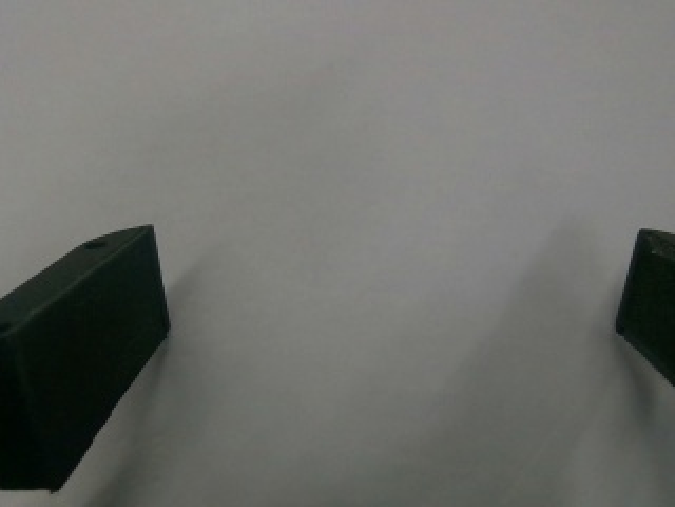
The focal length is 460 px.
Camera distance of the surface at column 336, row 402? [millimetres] The surface at column 336, row 402 sits about 96 millimetres away.
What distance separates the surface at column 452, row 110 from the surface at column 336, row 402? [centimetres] Approximately 8.3 centimetres.
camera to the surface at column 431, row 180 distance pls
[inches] The depth is 4.6 inches.
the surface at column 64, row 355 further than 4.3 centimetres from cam yes
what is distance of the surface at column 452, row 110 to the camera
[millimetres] It's roughly 125 millimetres from the lens.
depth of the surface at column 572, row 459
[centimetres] Looks like 9.0 centimetres.
